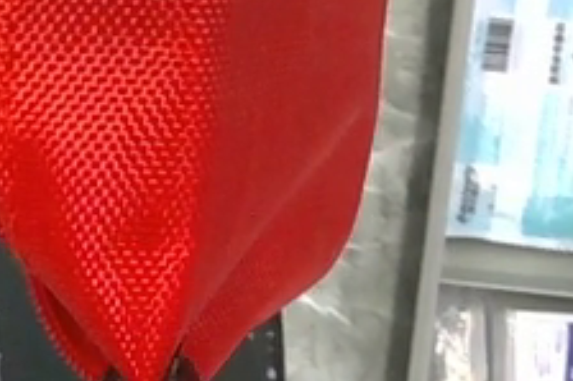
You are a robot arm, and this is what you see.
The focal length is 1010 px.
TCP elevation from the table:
0.25 m.
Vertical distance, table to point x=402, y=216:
0.00 m.
